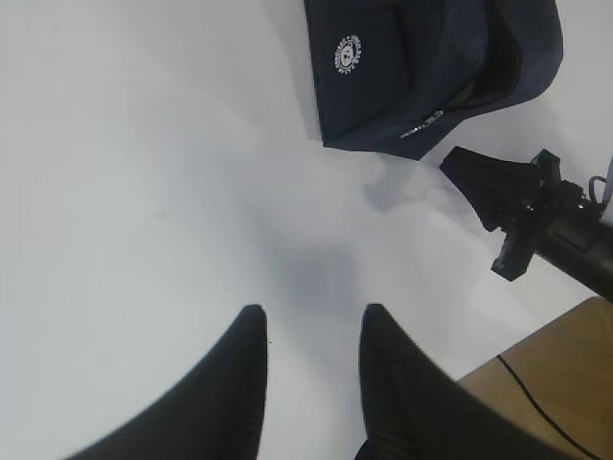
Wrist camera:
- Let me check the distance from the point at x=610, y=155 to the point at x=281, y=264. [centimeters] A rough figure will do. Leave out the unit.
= 44
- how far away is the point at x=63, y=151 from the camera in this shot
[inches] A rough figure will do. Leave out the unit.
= 16
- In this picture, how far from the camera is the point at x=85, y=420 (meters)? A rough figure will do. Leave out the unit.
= 0.38
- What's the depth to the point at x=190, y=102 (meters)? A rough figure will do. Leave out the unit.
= 0.45
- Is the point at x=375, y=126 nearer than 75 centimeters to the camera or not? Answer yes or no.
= yes
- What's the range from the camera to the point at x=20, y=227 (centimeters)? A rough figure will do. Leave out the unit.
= 39
